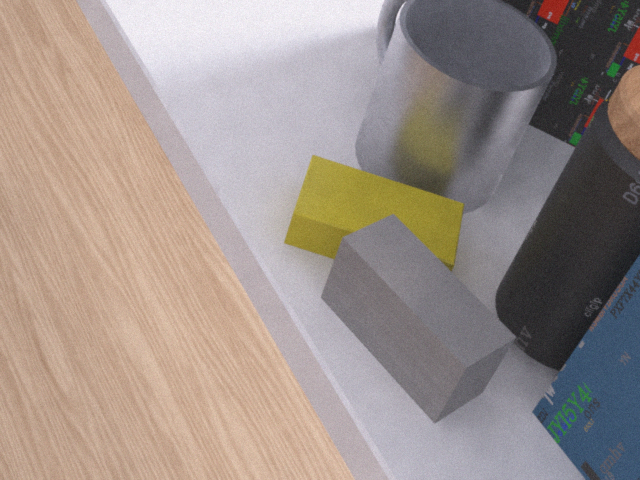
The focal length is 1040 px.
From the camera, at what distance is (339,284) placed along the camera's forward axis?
0.48 meters

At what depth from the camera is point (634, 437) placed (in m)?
0.42

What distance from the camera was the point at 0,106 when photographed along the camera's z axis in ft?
5.61

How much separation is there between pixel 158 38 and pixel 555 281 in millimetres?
273

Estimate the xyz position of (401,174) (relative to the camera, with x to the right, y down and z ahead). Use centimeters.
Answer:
(4.2, -3.4, 53.7)

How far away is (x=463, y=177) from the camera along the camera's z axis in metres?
0.53

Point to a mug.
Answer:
(447, 111)

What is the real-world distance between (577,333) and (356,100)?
0.20 meters

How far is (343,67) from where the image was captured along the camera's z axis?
0.62m

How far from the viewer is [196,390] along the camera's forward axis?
142.9 cm

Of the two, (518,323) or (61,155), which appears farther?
(61,155)

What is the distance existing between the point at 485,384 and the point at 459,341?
0.04 metres

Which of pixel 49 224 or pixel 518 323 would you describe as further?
pixel 49 224

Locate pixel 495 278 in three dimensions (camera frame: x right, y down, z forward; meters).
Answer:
(0.089, 0.019, 0.528)

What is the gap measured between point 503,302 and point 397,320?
70 mm

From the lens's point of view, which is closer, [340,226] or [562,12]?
[340,226]

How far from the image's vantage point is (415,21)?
542 millimetres

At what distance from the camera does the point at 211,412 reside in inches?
55.53
